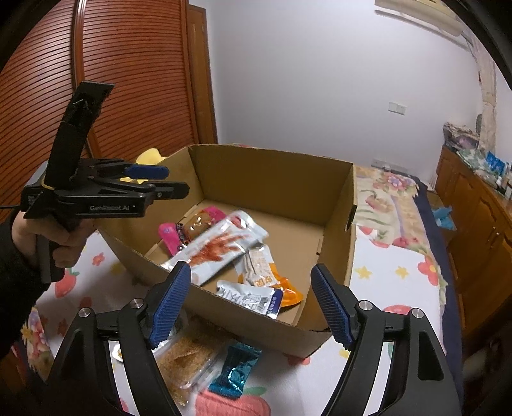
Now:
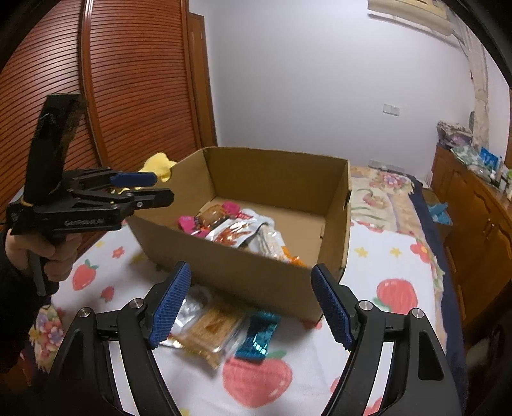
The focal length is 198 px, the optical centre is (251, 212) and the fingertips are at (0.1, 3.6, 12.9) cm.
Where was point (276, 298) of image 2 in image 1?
[260, 327]
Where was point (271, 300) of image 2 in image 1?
[253, 330]
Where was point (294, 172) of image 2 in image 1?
[291, 176]
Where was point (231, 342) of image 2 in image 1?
[205, 374]
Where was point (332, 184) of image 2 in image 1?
[334, 190]
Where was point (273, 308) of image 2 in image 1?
[255, 339]
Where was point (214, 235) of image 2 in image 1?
[199, 244]
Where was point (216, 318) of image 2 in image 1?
[188, 350]
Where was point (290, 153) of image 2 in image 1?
[286, 153]
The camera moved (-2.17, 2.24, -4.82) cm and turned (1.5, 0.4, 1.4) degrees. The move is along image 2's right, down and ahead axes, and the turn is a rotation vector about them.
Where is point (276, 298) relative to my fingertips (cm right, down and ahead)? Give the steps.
In image 1: (260, 327)
Lens distortion: too large to triangulate
Estimated depth ≈ 20.0 cm
Right of the camera ≈ 2.8 cm
Down from the camera ≈ 9.5 cm
From the fingertips = (right, down, depth) - fingertips = (2.8, 9.5, 20.0) - (0.1, 3.6, 12.9) = (2.7, 5.9, 7.1) cm
Between the fingers? no
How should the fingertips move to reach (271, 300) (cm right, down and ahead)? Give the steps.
In image 1: (253, 330)
Lens distortion: too large to triangulate
Estimated depth ≈ 20.8 cm
Right of the camera ≈ 2.3 cm
Down from the camera ≈ 10.1 cm
From the fingertips = (right, down, depth) - fingertips = (2.3, 10.1, 20.8) - (0.1, 3.6, 12.9) = (2.2, 6.5, 7.9) cm
Between the fingers? no
